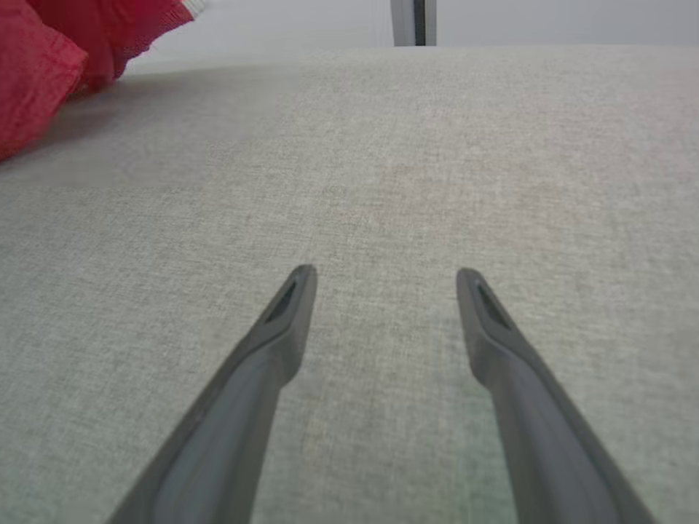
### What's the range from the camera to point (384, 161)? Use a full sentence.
Point (384, 161) sits 177mm from the camera.

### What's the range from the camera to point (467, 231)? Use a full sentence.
Point (467, 231) sits 137mm from the camera.

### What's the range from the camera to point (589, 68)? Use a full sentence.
Point (589, 68) sits 219mm from the camera.

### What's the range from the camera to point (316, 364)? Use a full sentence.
Point (316, 364) sits 116mm from the camera.

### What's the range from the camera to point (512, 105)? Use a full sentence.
Point (512, 105) sits 195mm from the camera.

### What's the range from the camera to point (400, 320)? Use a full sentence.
Point (400, 320) sits 119mm from the camera.

